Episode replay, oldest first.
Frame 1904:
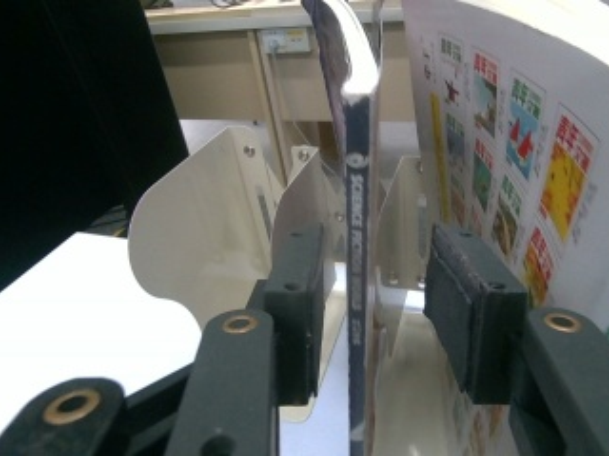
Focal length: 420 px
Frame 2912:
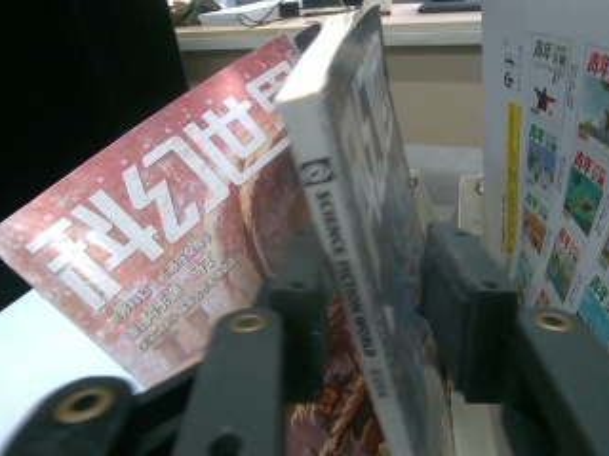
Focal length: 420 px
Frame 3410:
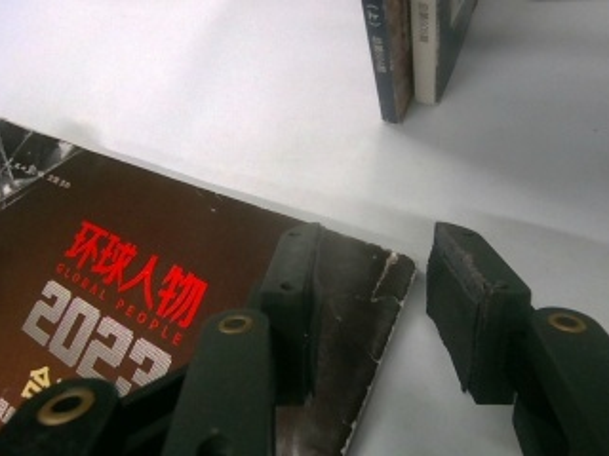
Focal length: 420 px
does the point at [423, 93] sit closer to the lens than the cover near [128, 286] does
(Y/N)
Y
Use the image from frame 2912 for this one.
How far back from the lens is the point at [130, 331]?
Somewhere near 19.1 cm.
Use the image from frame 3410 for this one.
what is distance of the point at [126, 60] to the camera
Roughly 23.3 cm from the viewpoint.
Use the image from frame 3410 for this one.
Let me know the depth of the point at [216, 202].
15.8 cm from the camera.
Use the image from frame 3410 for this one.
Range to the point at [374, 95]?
It's about 15.1 cm away.
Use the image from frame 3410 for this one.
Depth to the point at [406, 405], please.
It's 10.9 cm away.
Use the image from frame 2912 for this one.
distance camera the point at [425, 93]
I'd estimate 139.2 cm.
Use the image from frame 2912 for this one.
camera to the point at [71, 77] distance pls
I'd estimate 130.9 cm.
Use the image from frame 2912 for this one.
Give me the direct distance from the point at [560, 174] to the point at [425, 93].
Roughly 133.4 cm.
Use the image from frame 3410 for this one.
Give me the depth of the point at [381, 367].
It's about 11.5 cm away.
